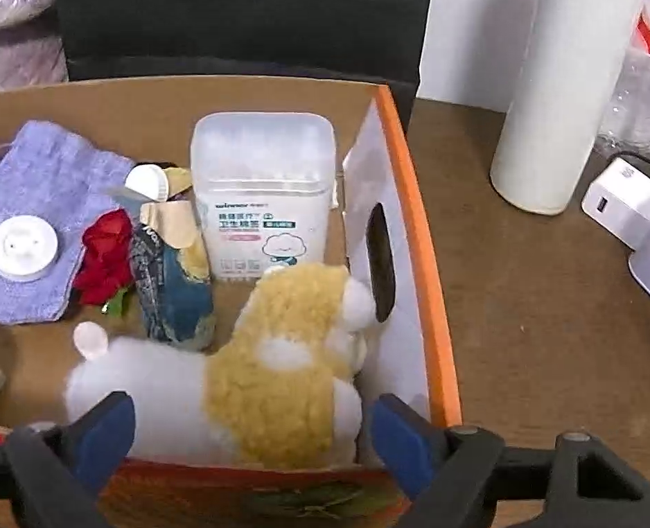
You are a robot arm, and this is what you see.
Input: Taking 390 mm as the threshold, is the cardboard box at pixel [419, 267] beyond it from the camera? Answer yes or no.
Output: no
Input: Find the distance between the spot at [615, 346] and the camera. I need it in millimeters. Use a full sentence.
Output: From the viewpoint of this photo, the spot at [615, 346] is 267 mm away.
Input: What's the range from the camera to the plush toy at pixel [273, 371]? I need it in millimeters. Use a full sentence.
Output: The z-distance from the camera to the plush toy at pixel [273, 371] is 176 mm.
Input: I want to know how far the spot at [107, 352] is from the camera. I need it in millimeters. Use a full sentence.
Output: Seen from the camera, the spot at [107, 352] lies at a depth of 183 mm.
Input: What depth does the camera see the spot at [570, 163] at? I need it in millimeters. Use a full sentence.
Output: In camera coordinates, the spot at [570, 163] has a depth of 308 mm.
